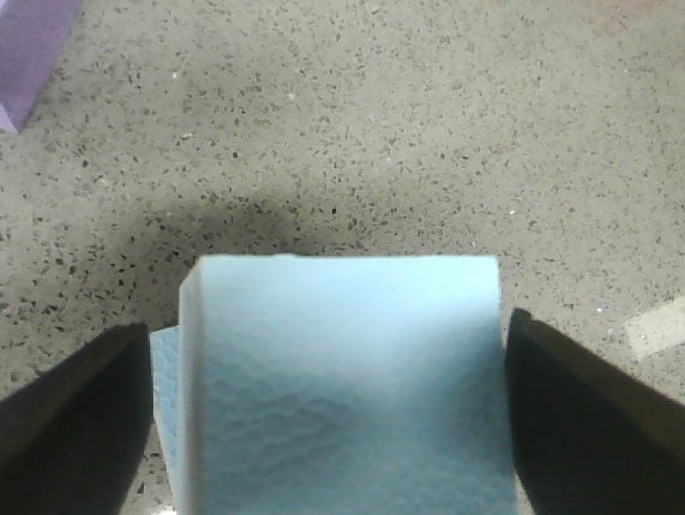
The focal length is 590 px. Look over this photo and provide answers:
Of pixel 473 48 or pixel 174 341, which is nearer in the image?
pixel 174 341

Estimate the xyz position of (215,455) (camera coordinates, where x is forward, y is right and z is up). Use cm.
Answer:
(9.3, -2.0, -3.1)

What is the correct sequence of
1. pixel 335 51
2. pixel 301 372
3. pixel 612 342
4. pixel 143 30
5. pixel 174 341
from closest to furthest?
pixel 301 372
pixel 174 341
pixel 143 30
pixel 335 51
pixel 612 342

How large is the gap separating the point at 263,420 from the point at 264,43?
0.19 meters

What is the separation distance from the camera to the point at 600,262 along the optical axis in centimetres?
28.2

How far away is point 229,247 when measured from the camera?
0.23 m

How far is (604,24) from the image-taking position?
30.6 centimetres

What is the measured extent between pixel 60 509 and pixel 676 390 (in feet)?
0.93

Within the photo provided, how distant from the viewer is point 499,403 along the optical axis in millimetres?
109

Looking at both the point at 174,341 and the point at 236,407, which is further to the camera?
the point at 174,341

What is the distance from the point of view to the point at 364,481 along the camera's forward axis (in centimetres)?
9.9

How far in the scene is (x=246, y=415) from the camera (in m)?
0.10

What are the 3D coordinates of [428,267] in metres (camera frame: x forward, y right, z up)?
(0.110, 0.016, -0.002)

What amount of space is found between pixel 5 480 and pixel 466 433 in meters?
0.07

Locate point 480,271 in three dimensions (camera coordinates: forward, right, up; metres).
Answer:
(0.114, 0.026, -0.003)

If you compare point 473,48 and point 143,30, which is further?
point 473,48

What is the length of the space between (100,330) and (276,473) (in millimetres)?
135

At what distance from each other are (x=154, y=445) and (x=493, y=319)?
0.14m

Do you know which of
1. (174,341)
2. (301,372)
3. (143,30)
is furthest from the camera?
(143,30)

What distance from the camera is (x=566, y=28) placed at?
0.30 metres

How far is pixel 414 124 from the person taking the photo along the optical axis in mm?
261

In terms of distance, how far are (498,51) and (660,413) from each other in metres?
0.24

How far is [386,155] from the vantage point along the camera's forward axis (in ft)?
0.83
